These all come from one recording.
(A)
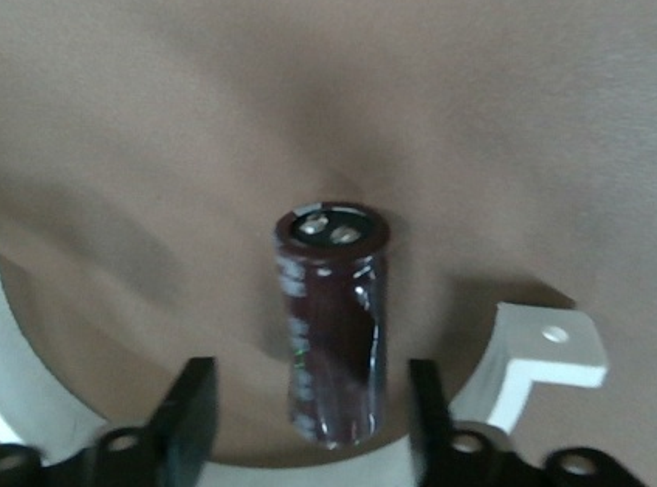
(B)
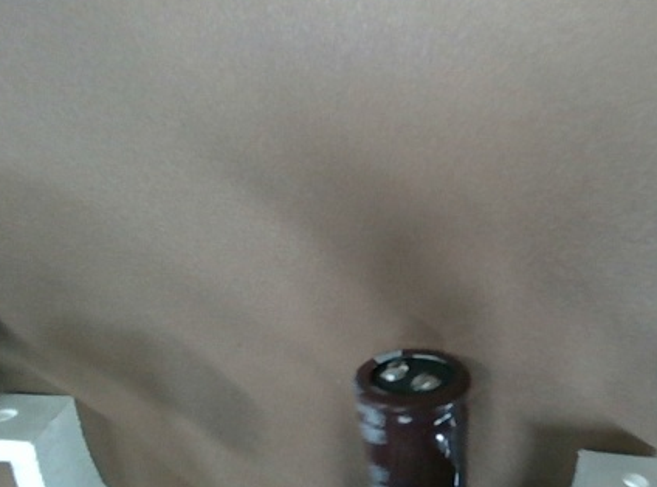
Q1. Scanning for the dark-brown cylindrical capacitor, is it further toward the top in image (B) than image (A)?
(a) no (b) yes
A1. a

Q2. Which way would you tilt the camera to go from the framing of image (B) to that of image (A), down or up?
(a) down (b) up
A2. a

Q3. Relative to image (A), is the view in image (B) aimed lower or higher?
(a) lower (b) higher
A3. b

